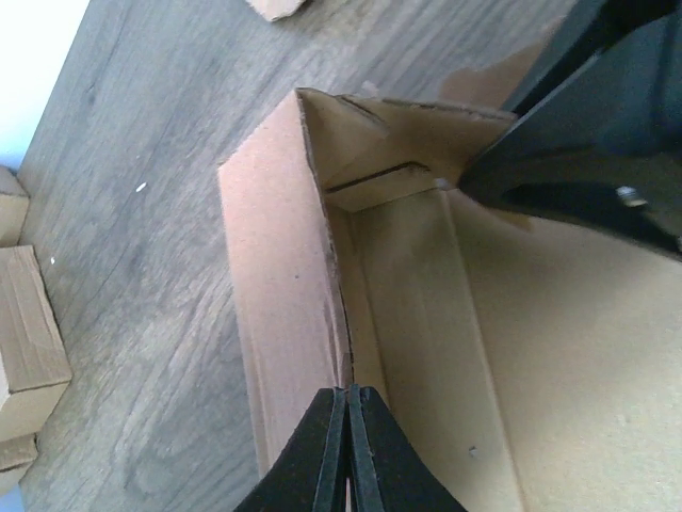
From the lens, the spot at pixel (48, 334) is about 17 inches away.
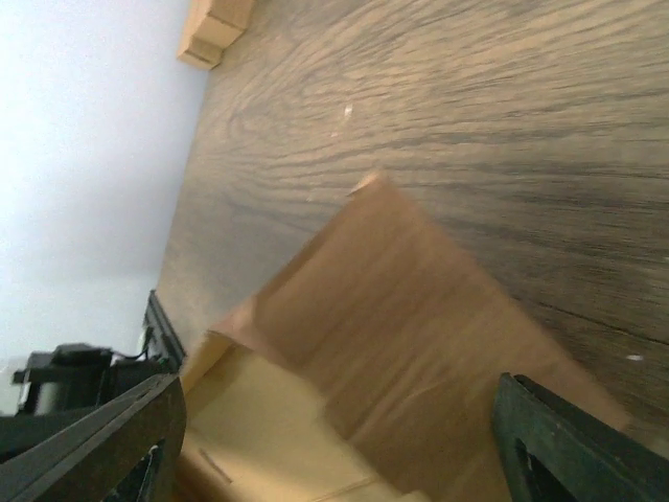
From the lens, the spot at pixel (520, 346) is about 4 inches away.
